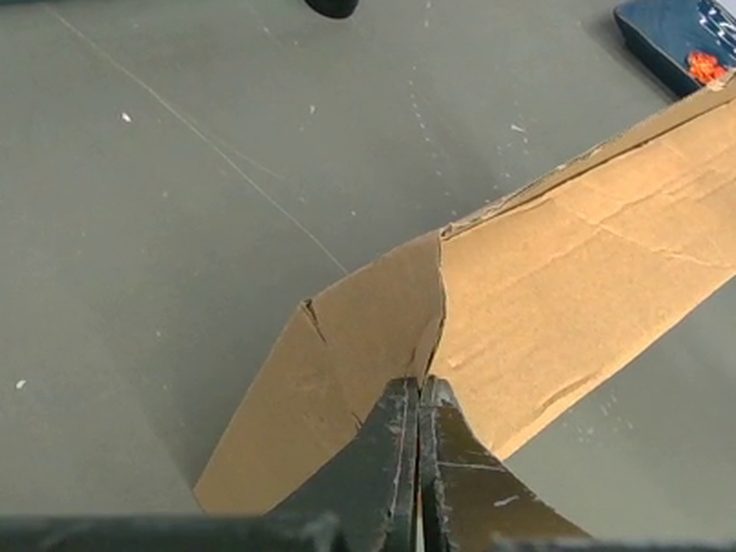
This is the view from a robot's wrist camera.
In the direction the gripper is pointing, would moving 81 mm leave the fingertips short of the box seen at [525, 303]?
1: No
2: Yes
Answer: 1
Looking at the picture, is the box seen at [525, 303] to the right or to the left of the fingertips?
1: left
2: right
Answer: 2
